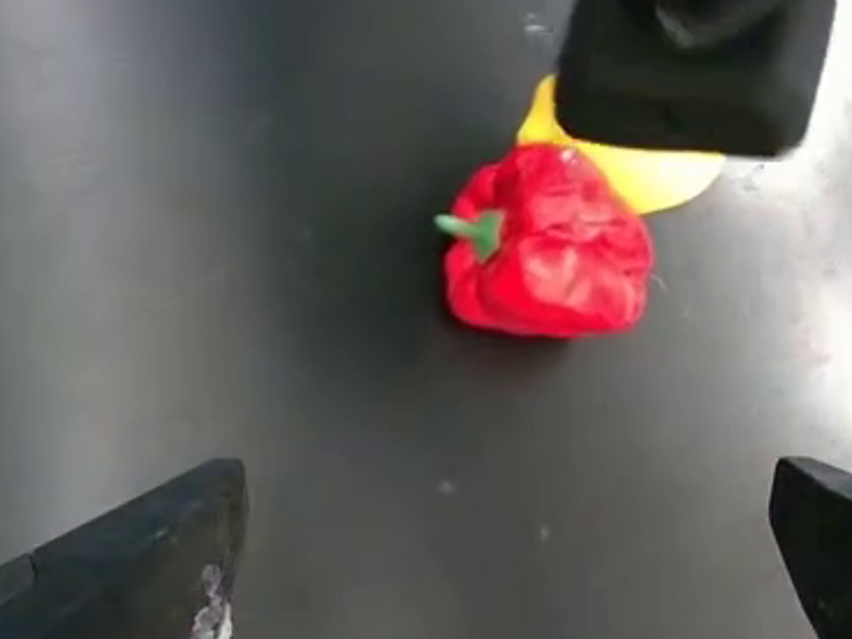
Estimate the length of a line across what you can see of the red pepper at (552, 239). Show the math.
Physical size ≈ 7.7 cm
Endpoints: (452, 239), (651, 239)
Apparent size = 651 − 452 = 199 px
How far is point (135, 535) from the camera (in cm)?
7.9
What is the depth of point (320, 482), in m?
0.276
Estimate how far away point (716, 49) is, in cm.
17.7
